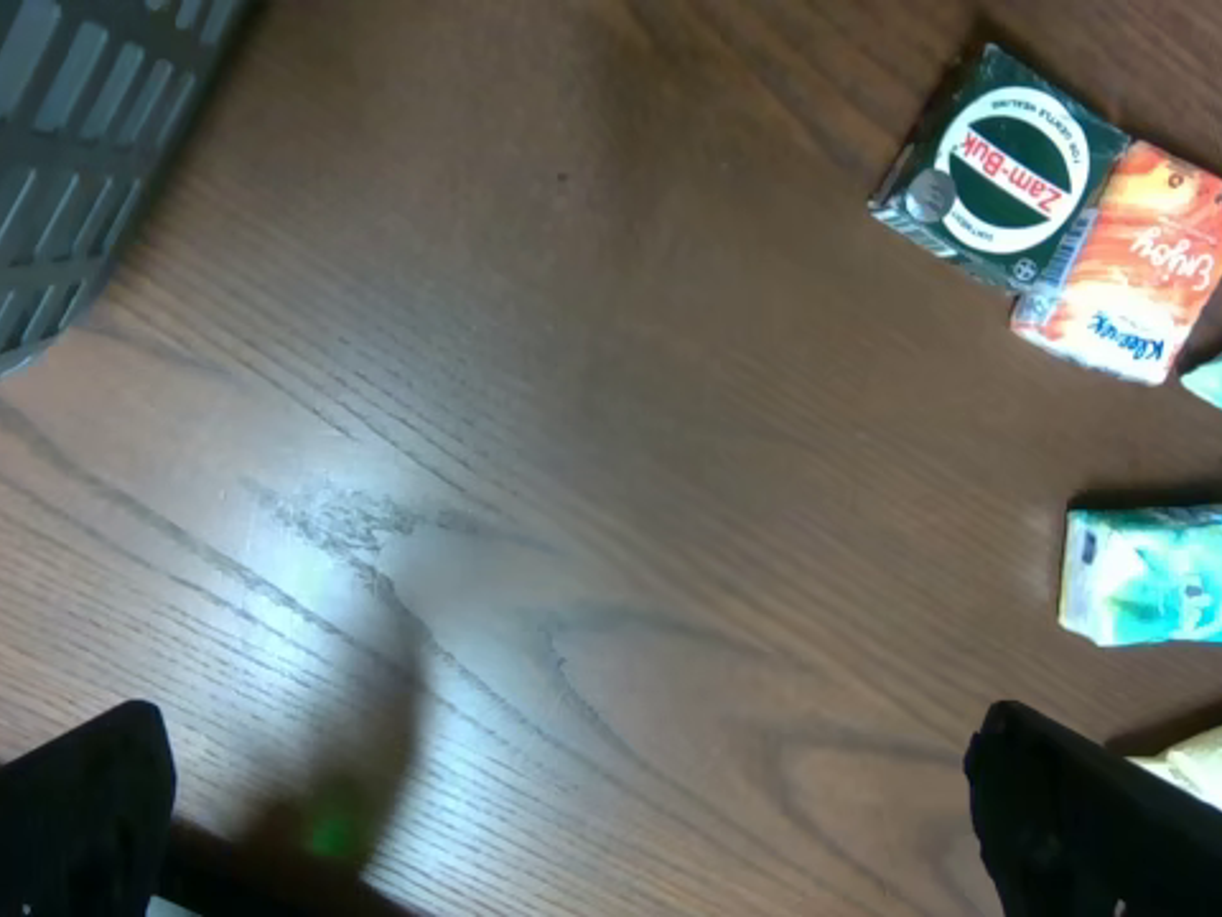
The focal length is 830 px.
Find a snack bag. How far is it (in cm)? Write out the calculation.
Position in the image: (1113, 314)
Opposite edges: (1088, 235), (1202, 302)
Apparent span = √((1202 - 1088)² + (302 - 235)²) = 132 px
Real span ≈ 4.7 cm
Distance = focal length × real span / apparent span = 830 × 4.7 / 132 = 29.6 cm
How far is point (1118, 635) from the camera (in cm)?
32.4
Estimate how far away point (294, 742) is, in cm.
35.3
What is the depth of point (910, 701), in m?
0.359
